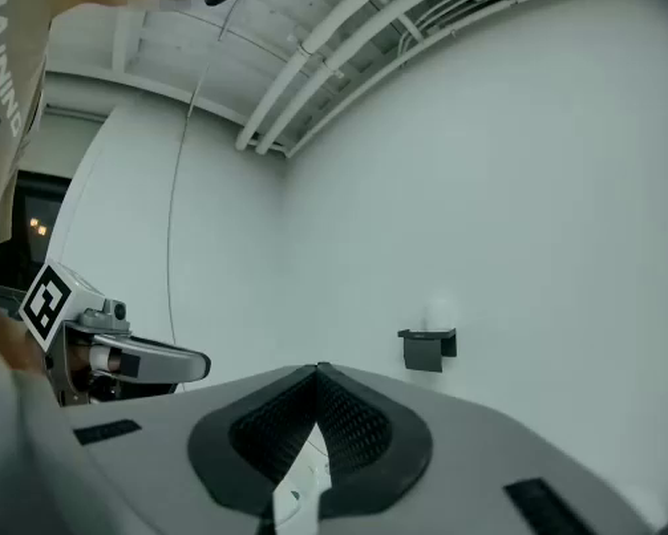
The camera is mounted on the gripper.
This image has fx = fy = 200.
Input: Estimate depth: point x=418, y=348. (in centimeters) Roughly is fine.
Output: approximately 60cm
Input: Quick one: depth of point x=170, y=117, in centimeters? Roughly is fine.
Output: approximately 103cm
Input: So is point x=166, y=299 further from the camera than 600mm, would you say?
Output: yes
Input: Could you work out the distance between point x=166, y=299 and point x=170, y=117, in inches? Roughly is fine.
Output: approximately 54in
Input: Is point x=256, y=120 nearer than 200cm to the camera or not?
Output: yes
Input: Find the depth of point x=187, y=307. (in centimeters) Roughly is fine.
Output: approximately 100cm
